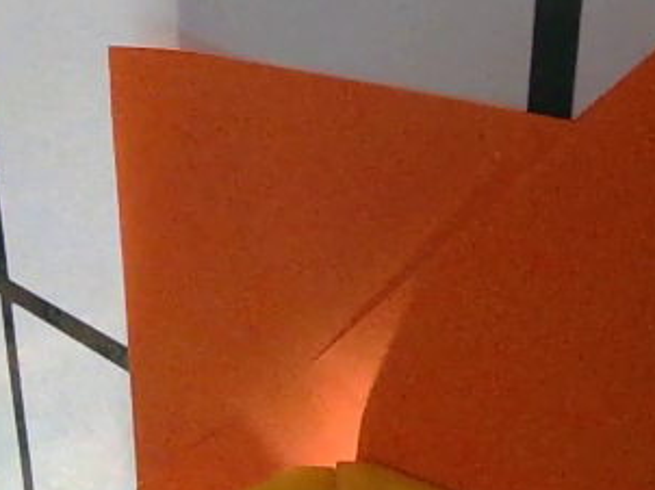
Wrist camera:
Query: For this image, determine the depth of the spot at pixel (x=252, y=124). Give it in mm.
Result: 89 millimeters
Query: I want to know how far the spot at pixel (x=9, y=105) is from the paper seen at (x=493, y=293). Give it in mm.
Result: 88 millimeters
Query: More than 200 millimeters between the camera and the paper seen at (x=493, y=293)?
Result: no
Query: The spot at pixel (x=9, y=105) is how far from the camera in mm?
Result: 129 millimeters
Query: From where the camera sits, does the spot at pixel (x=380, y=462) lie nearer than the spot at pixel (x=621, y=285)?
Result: no
